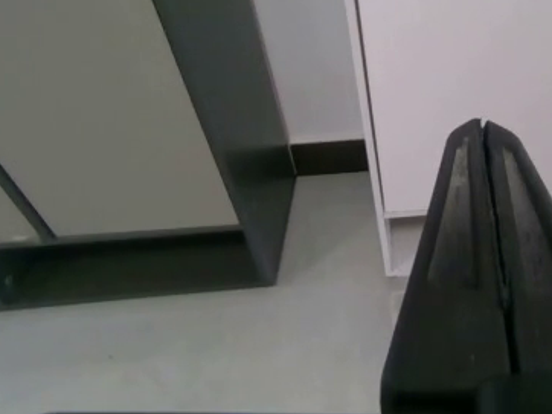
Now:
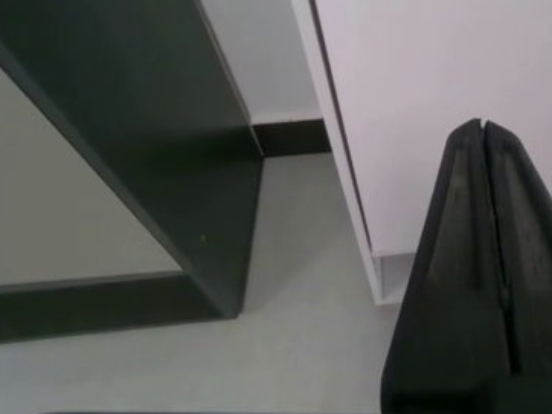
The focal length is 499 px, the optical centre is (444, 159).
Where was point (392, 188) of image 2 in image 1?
[401, 146]
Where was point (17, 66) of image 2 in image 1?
[174, 36]
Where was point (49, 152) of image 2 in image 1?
[174, 103]
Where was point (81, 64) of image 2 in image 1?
[201, 50]
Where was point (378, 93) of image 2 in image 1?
[393, 61]
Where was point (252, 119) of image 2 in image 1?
[290, 140]
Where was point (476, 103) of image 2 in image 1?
[457, 71]
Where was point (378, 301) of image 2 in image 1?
[388, 272]
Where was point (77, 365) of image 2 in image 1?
[140, 322]
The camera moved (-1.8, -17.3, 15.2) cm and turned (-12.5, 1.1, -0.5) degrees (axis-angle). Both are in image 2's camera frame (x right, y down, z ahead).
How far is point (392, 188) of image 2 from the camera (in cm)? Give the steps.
In image 1: (401, 146)
Lens distortion: small
Corrected for the turn = (401, 146) rotated by (12.5, -1.1, 0.5) degrees = (390, 34)
Disparity in y = 34 − 188 = -154 px
Pixels from centre = 34 − 159 = -125 px
Depth = (focal length × move down − pixels from centre × move ahead) ÷ disparity = (499 × (-17.3) − (-125) × 15.2) ÷ (-154) = (-8632.7 − (-1900)) ÷ (-154) = -6732.7 ÷ (-154) = 43.7 cm
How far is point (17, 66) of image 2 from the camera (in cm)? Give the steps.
In image 1: (174, 36)
Lens distortion: too large to triangulate
Depth ≈ 30.1 cm
